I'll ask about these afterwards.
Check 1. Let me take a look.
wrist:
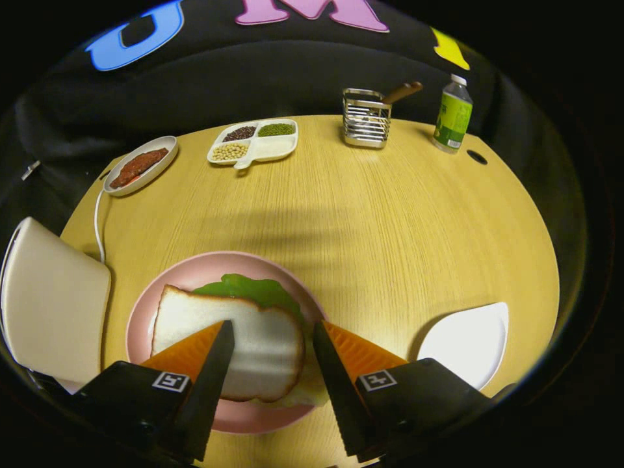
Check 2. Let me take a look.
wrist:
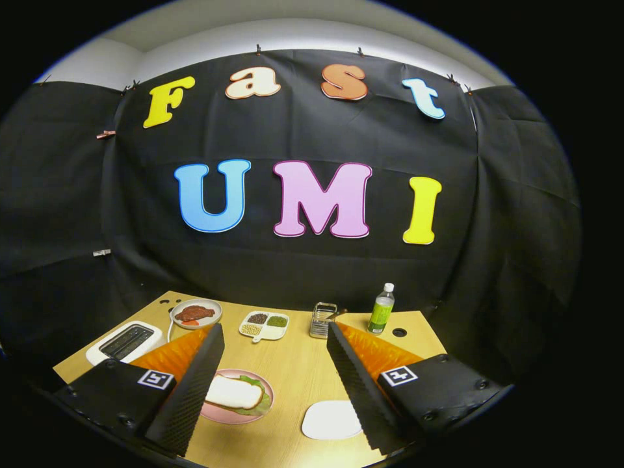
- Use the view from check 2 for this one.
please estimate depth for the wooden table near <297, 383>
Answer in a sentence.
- The distance between the lens and the wooden table near <297, 383> is 40.8 centimetres.
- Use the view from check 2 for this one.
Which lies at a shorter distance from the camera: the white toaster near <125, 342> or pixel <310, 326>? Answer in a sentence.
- Between the white toaster near <125, 342> and pixel <310, 326>, the one that comes first in depth is the white toaster near <125, 342>.
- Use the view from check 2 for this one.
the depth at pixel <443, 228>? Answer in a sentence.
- The depth of pixel <443, 228> is 78.7 centimetres.
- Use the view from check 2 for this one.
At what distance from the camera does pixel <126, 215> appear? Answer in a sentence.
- The z-distance from the camera to pixel <126, 215> is 76.1 centimetres.
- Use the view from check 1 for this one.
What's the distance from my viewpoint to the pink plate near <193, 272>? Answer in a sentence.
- By my estimate, the pink plate near <193, 272> is 18.4 centimetres from the camera.
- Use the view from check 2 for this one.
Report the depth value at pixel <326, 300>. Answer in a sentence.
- Measured from the camera, pixel <326, 300> is 84.1 centimetres away.
